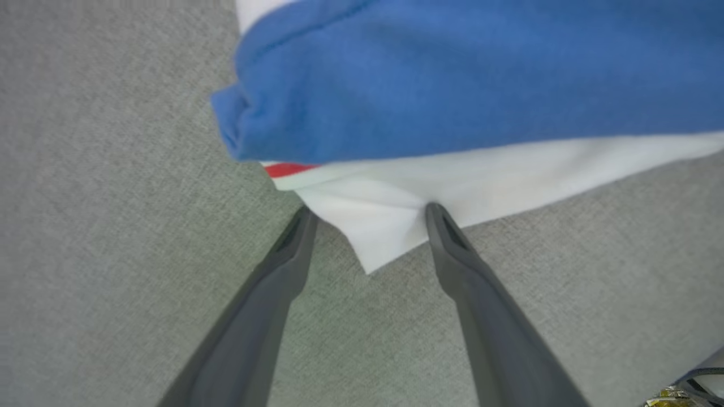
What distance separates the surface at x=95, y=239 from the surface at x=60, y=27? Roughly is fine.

61 mm

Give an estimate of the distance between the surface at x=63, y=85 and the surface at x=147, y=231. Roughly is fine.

46 mm

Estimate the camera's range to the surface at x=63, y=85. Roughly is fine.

71 mm

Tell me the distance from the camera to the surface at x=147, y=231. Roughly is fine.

82 mm

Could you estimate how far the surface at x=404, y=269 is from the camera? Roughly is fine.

94 mm

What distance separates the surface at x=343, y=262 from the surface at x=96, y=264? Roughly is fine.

81 mm

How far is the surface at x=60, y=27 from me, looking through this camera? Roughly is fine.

67 mm

